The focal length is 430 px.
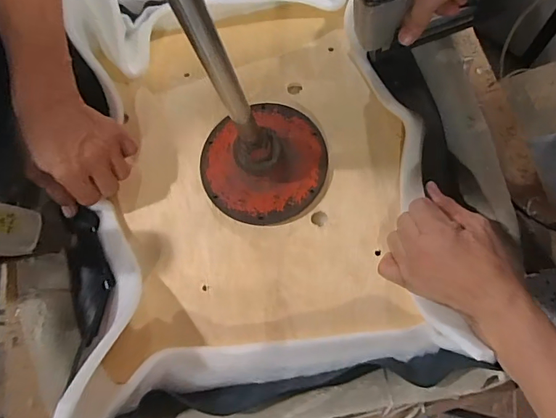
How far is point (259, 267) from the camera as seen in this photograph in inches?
19.46

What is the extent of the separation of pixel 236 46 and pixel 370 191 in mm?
257

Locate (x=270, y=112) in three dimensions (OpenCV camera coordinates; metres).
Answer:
(-0.008, -0.118, 0.518)

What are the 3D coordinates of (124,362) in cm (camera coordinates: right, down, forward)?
(-15.6, 15.5, 50.1)

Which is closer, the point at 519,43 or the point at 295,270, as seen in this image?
the point at 295,270

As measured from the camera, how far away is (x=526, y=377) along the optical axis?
1.200ft

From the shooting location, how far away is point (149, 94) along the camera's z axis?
1.862 ft

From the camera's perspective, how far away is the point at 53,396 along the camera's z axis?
0.46m

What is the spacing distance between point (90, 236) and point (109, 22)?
258 millimetres

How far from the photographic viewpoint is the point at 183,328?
0.50 m

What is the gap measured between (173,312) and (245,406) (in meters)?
0.13

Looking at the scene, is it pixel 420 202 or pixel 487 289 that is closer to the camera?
pixel 487 289

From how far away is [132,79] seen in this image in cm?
57.2

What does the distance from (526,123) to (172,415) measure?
1.30 metres

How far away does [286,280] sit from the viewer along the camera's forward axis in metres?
0.49

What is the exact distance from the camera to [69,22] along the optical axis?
51.3 cm

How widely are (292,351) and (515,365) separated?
21.1 centimetres

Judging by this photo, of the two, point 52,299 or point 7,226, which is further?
point 52,299

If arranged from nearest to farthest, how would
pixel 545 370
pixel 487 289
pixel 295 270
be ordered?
pixel 545 370, pixel 487 289, pixel 295 270

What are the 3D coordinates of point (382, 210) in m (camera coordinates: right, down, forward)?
(0.120, 0.000, 0.487)

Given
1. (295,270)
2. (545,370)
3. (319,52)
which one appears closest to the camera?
(545,370)

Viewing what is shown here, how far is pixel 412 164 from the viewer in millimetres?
473

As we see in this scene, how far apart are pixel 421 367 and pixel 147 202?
0.34 m
